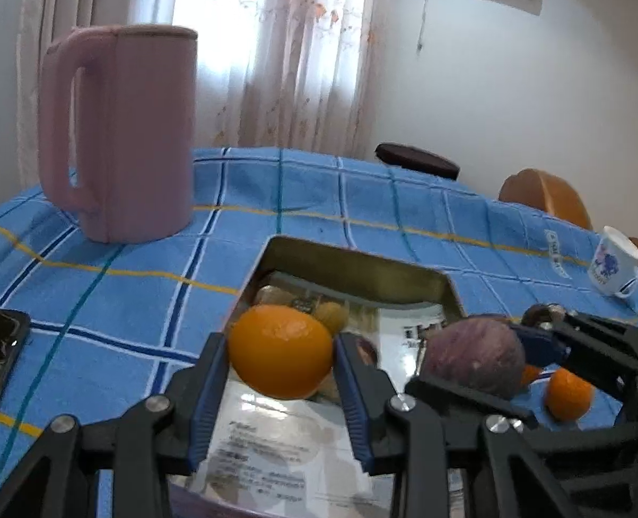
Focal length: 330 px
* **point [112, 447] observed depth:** 57 mm
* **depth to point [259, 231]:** 346 mm
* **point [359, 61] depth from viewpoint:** 1918 mm
